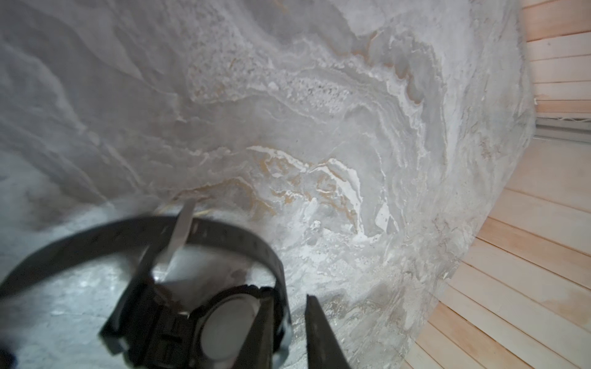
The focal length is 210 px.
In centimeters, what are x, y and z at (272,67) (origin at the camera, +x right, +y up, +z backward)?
(-0.8, 5.2, -9.5)

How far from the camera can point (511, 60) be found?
224 millimetres

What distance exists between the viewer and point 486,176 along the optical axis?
0.325 m

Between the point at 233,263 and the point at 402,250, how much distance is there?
0.706 ft

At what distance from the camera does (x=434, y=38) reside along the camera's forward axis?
0.145 m

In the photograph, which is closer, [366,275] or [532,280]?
[366,275]

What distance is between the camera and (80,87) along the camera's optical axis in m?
0.066

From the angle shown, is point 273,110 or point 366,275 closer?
point 273,110

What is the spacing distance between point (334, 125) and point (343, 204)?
0.194ft

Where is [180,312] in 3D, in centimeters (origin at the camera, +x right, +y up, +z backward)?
(-6.1, -6.4, -11.5)

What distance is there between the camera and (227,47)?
0.272ft

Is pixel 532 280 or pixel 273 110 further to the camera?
pixel 532 280

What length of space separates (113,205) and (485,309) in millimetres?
699

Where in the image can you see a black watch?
[224, 325]

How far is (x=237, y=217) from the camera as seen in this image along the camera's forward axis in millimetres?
113

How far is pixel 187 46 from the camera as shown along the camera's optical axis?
76mm

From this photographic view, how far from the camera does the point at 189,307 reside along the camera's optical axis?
0.384 feet

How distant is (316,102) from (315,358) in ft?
0.348
